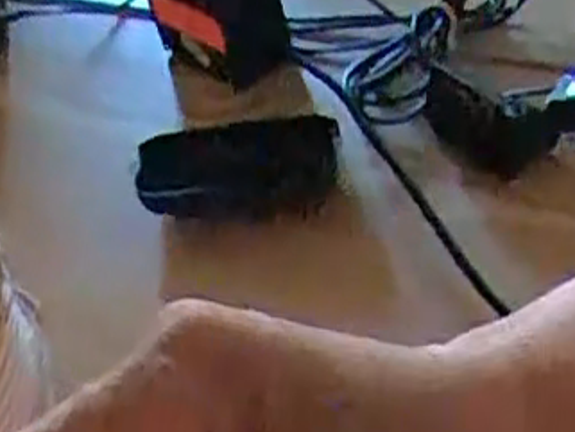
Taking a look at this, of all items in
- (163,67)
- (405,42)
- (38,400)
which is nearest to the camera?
(38,400)

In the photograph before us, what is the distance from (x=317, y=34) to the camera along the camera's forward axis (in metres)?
0.686

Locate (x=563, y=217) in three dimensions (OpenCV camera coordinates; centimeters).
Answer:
(14.0, 0.1, 55.9)

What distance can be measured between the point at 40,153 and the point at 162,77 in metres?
0.117

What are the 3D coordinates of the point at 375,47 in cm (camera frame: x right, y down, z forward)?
(5.3, -10.2, 67.5)

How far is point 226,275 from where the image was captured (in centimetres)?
58.5

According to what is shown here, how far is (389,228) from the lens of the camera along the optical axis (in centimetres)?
53.9

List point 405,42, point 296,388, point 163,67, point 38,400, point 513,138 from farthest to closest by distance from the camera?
point 163,67 > point 405,42 > point 513,138 > point 38,400 > point 296,388

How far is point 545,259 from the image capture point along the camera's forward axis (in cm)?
55.4

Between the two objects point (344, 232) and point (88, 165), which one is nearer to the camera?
point (344, 232)

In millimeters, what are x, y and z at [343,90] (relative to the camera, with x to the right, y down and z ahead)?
(32, -73, 651)

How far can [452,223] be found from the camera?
0.551m

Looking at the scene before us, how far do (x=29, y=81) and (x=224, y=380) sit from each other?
598 mm

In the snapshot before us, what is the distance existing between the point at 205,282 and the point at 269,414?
36.9 centimetres

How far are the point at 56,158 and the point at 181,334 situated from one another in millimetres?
598

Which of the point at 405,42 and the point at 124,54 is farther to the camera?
the point at 124,54

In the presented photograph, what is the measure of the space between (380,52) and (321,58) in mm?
48

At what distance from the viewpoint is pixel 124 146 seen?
74.2cm

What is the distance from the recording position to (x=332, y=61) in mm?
705

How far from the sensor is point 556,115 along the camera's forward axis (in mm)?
575

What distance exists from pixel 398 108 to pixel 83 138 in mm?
236

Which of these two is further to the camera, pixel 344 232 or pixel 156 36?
pixel 156 36

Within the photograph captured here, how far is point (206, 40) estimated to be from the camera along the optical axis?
698mm
